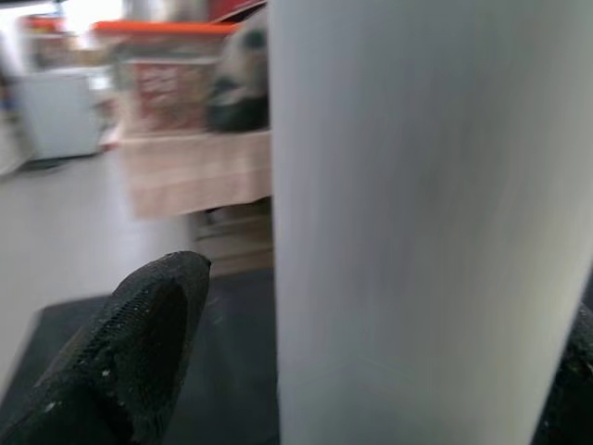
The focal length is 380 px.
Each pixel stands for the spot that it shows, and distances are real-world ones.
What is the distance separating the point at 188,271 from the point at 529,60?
0.231 ft

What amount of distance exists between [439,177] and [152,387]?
0.061m

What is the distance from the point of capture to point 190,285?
0.265 ft

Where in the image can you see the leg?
[417, 223]

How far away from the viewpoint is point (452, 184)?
4.7 centimetres

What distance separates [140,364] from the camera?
66 millimetres

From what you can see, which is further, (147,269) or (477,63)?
(147,269)

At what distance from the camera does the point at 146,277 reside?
0.073m

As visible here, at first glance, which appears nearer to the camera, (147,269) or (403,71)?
(403,71)

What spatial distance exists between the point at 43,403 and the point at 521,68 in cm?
7.7

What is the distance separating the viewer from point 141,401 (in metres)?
0.066

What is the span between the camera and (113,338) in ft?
0.202

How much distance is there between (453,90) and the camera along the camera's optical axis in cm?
4.4

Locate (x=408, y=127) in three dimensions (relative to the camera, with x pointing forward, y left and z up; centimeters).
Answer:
(4.5, -1.3, 1.1)

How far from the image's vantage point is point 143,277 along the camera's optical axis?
0.240 feet

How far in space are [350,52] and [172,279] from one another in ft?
0.178

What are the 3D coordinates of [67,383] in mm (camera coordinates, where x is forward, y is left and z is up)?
(56, 34, -25)
